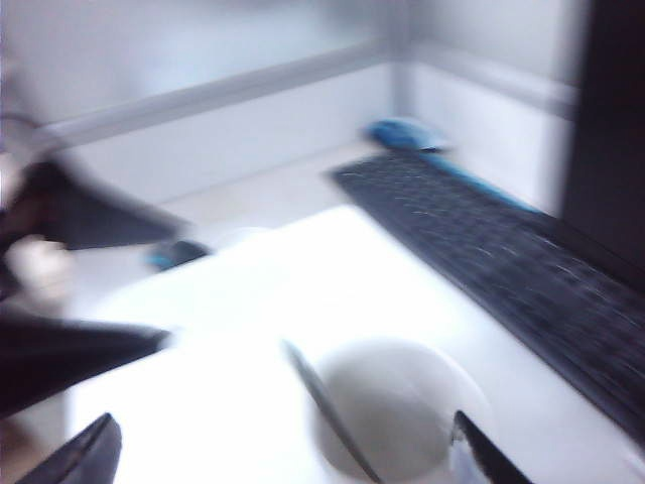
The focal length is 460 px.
Prompt: Is the gap between the fingertips and the black keyboard at x=571, y=313 smaller than 20 centimeters?
Response: Nope.

